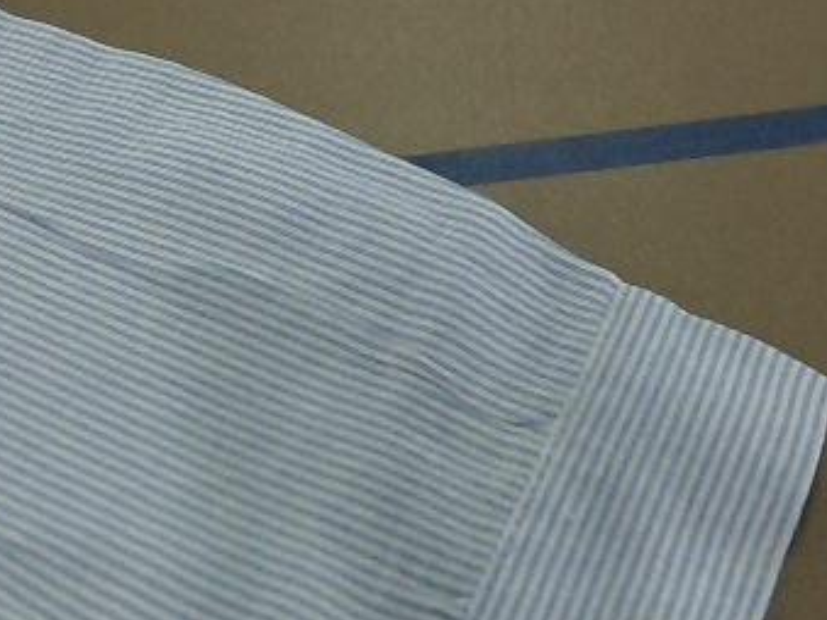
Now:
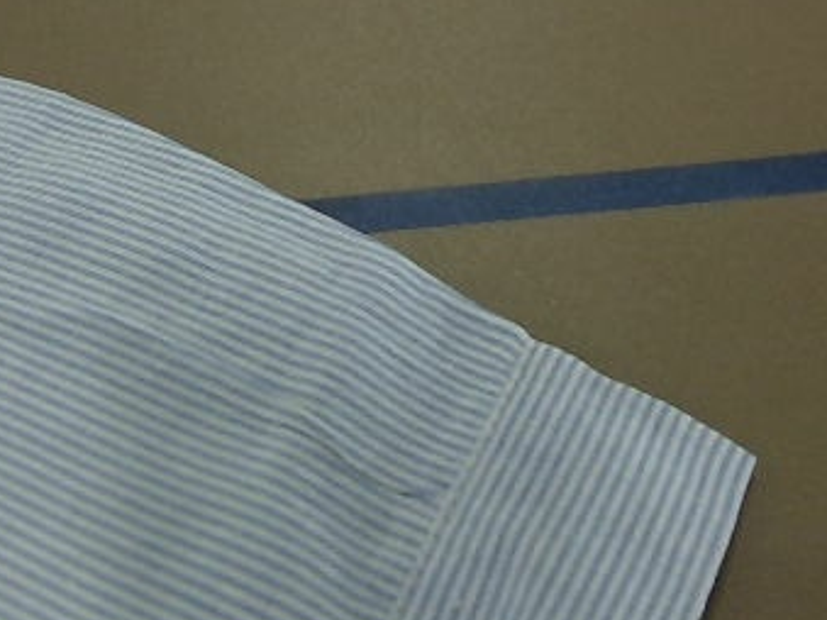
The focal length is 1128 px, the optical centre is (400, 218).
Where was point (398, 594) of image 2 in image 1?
[514, 507]
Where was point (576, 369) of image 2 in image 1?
[667, 310]
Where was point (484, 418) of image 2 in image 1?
[584, 355]
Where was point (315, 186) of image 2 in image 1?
[417, 143]
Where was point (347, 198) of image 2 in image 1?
[448, 153]
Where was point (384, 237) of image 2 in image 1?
[484, 190]
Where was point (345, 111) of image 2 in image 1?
[440, 70]
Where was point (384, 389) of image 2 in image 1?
[491, 330]
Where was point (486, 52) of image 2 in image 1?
[572, 9]
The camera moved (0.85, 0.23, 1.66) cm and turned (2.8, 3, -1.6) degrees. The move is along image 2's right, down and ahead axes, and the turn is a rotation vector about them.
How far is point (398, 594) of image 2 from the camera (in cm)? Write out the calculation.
In image 1: (514, 507)
Lens distortion: small
With the camera's turn undone = (514, 507) rotated by (-2.8, -3, 1.6) degrees = (447, 568)
Shift in x = 447 - 398 = 49 px
Pixels from centre = 447 - 400 = 47 px
Depth = (focal length * move right - pixels from centre * move ahead) / shift = (1128 * 0.85 - 47 * 1.66) / 49 = (958.8 - 78.02) / 49 = 880.78 / 49 = 18.0 cm
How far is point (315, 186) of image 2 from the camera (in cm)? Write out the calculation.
In image 1: (417, 143)
Lens distortion: small
With the camera's turn undone = (417, 143) rotated by (-2.8, -3, 1.6) degrees = (359, 198)
Shift in x = 359 - 315 = 44 px
Pixels from centre = 359 - 400 = -41 px
Depth = (focal length * move right - pixels from centre * move ahead) / shift = (1128 * 0.85 - (-41) * 1.66) / 44 = (958.8 - (-68.06)) / 44 = 1026.86 / 44 = 23.3 cm
